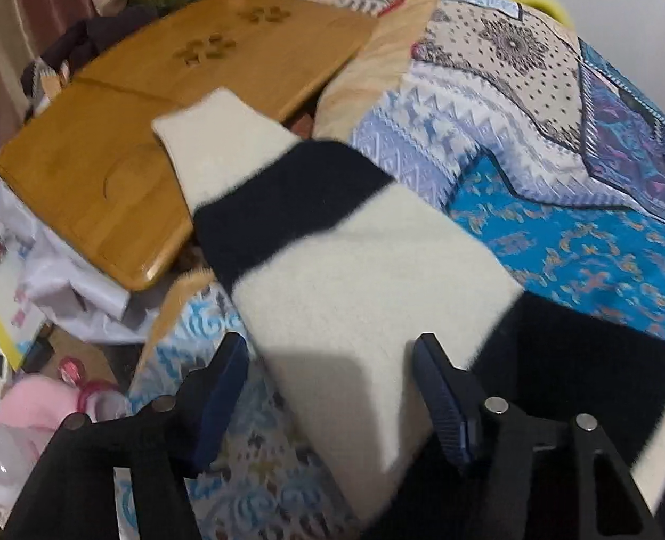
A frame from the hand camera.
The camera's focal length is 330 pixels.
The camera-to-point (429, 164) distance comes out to nine inches.
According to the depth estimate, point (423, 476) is four inches from the camera.
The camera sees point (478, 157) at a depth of nine inches.
